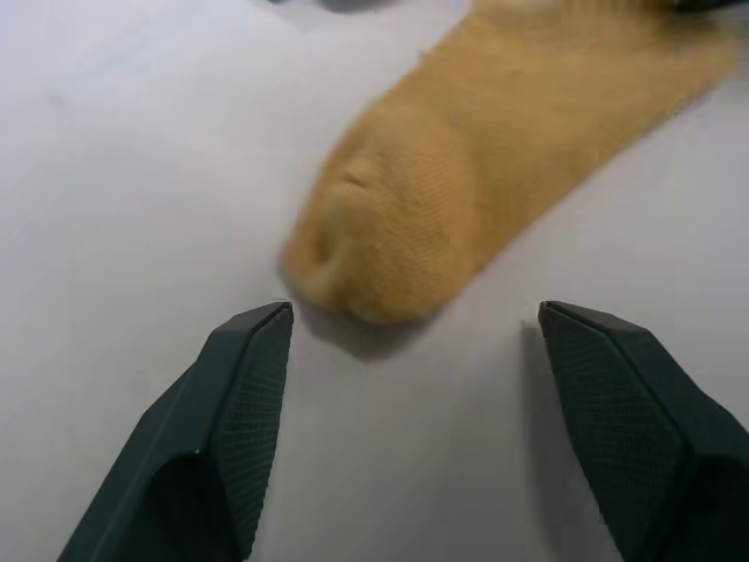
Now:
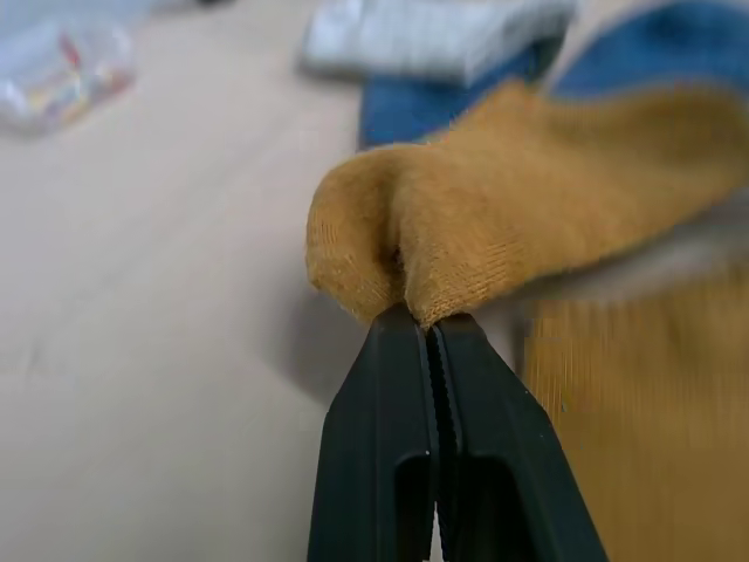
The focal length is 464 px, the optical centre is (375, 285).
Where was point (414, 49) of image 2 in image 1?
out of view
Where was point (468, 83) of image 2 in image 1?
out of view
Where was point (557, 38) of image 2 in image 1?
out of view
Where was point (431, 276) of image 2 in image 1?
moved
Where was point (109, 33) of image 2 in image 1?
out of view
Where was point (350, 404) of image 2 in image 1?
on the gripper
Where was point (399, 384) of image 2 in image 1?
on the gripper
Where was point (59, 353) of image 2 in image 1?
[71, 98]
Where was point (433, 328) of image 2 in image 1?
on the gripper
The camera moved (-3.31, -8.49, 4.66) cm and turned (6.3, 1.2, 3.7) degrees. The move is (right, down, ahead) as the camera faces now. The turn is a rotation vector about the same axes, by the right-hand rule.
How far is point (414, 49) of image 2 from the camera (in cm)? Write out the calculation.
Same point in image 1: out of view, so can't triangulate
Depth: about 24.1 cm
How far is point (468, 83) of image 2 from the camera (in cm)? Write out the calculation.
Same point in image 1: out of view, so can't triangulate
Depth: about 21.7 cm
